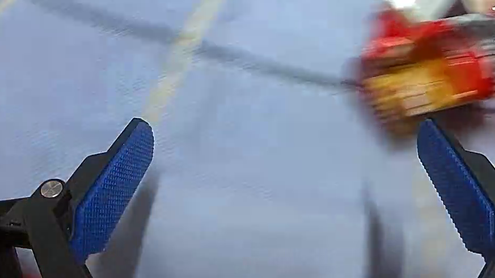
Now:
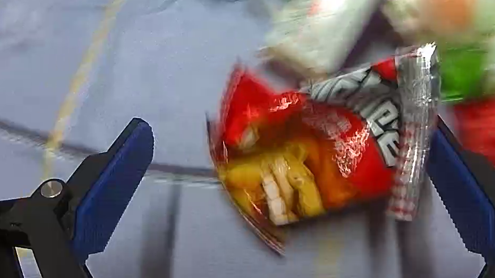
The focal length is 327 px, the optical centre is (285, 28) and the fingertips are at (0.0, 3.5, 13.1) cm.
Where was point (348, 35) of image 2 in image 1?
[441, 5]
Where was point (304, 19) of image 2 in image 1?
out of view
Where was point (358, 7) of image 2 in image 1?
out of view
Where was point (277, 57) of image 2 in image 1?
[392, 9]
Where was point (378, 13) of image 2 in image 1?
out of view
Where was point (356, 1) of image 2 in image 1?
out of view
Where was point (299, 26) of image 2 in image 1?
out of view
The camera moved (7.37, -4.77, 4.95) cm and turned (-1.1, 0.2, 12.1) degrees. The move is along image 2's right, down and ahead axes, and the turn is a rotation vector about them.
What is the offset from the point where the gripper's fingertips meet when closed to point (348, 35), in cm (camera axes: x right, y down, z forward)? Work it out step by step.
In image 1: (441, 5)
Lens distortion: too large to triangulate
Depth by eye: about 16.4 cm
Right of the camera = (x - centre x) * depth / focal length = (348 - 285) * 16.4 / 327 = 3.2 cm
Down from the camera = (y - centre y) * depth / focal length = (35 - 28) * 16.4 / 327 = 0.4 cm
Offset = (right, down, depth) - fingertips = (3.2, 0.4, 16.4) - (0.0, 3.5, 13.1) = (3.2, -3.1, 3.3) cm
Would closing now pinch that exact spot? no
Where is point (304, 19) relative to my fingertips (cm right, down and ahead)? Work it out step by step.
In image 1: out of view, so can't triangulate
Depth by eye: about 16.8 cm
Right of the camera = (x - centre x) * depth / focal length = (304 - 285) * 16.8 / 327 = 1.0 cm
Down from the camera = (y - centre y) * depth / focal length = (19 - 28) * 16.8 / 327 = -0.5 cm
Offset = (right, down, depth) - fingertips = (1.0, -0.5, 16.8) - (0.0, 3.5, 13.1) = (1.0, -4.0, 3.7) cm
Would closing now pinch that exact spot? no
